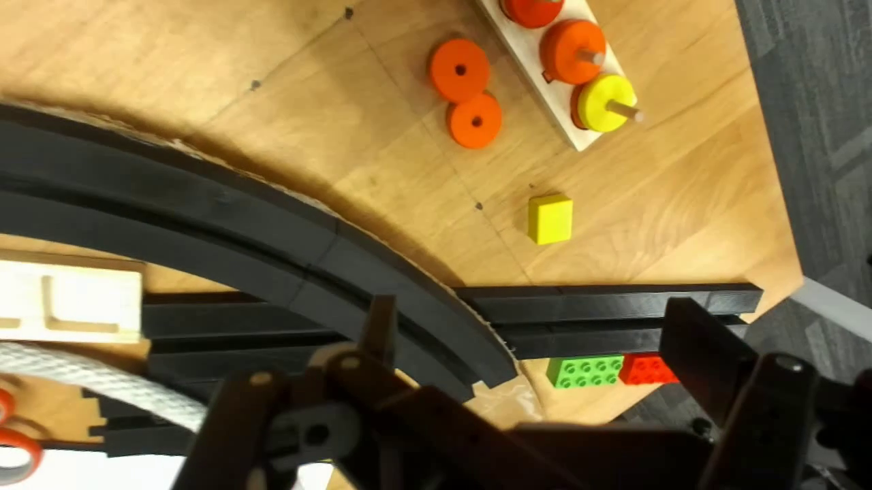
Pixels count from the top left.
Confirm or deny: the yellow block is wider than 2 in. (yes/no)
no
what depth is the wooden platform at
13.1 in
